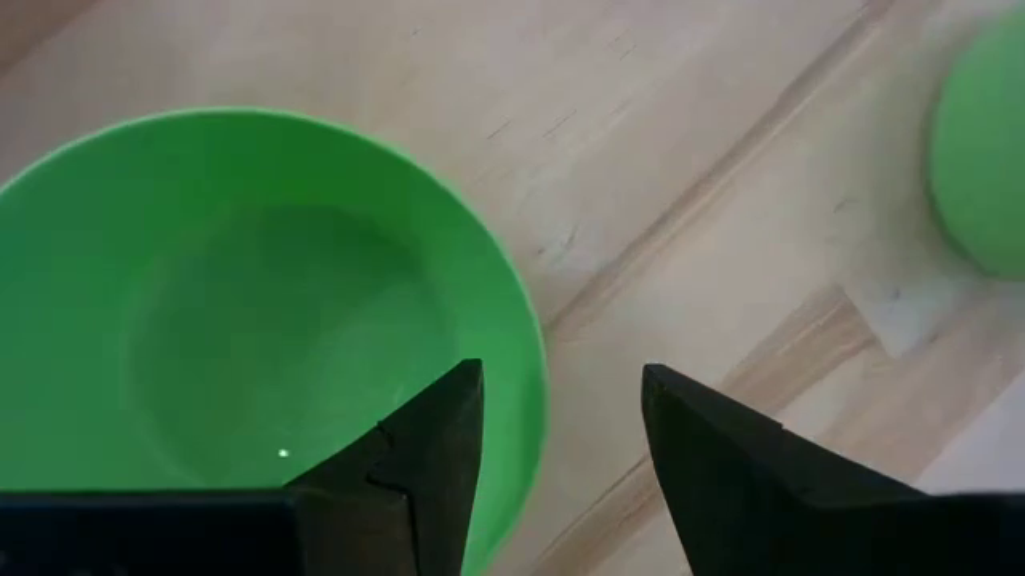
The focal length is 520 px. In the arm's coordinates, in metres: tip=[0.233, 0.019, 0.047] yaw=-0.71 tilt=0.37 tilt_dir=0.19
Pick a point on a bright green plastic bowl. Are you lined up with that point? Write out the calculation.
Bright green plastic bowl: at (258, 279)
Where the gripper would land: (529, 358)
Gap right in the picture ≈ -0.071 m
Gap up in the picture ≈ 0.022 m
Picture right, in the arm's axes = (cos(yaw), sin(yaw)) = (cos(-0.71), sin(-0.71)) = (0.758, -0.652)
Picture up, in the arm's axes = (-sin(yaw), cos(yaw)) = (0.652, 0.758)
Move = gap right · picture right + gap up · picture up = -0.071 · (0.758, -0.652) + 0.022 · (0.652, 0.758) = (-0.039, 0.063) m
Target = tip + move = (0.233, 0.019) + (-0.039, 0.063) = (0.194, 0.082) m
Length of the move = √((-0.039)² + 0.063²) = 0.074 m
Lined up (within 0.02 m)? 0.074 ≥ 0.02, so no
